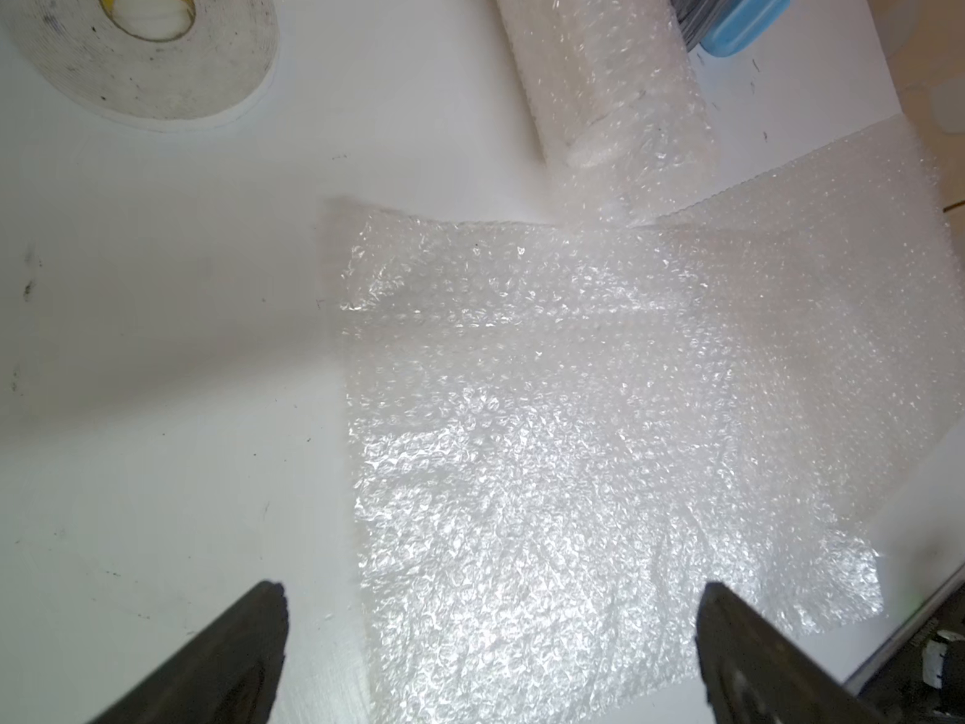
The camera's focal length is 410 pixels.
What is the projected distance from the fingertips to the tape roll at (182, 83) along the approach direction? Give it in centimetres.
~19.7 centimetres.
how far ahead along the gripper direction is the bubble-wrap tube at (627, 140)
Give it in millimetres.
~224 millimetres.
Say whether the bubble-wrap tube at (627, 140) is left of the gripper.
No.
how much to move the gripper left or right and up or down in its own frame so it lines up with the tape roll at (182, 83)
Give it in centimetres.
Left 16.4 centimetres / up 11.5 centimetres.
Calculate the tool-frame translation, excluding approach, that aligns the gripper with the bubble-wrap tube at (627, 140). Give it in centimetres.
Right 8.4 centimetres / up 9.0 centimetres.
